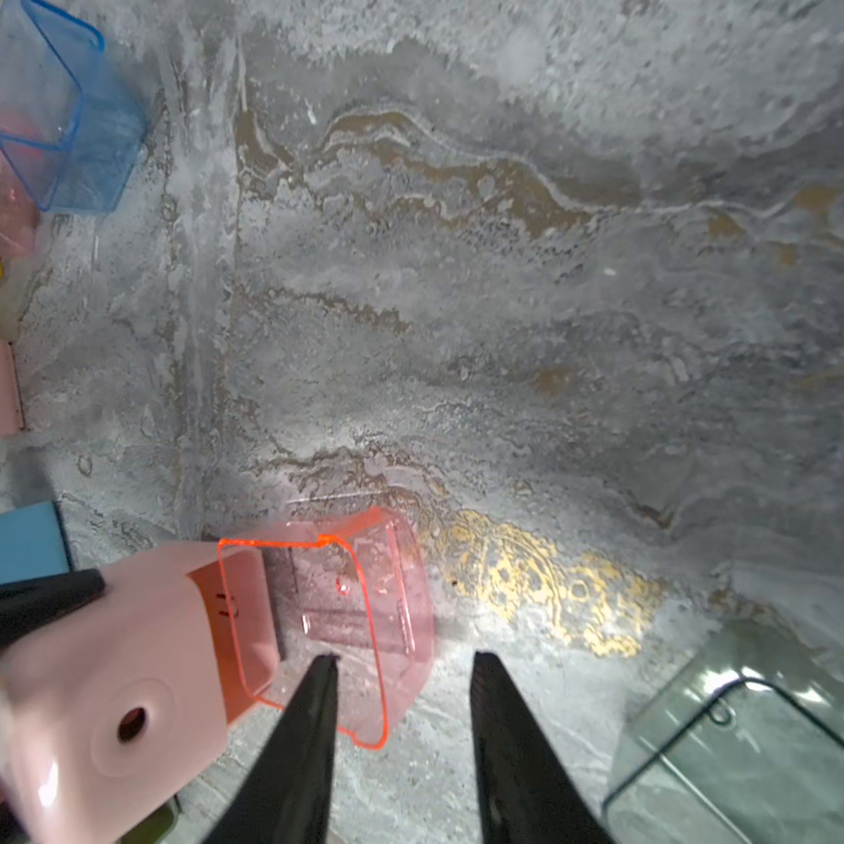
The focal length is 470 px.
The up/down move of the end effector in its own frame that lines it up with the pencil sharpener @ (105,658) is 2.5 centimeters down.
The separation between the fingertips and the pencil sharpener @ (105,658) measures 9.0 centimeters.
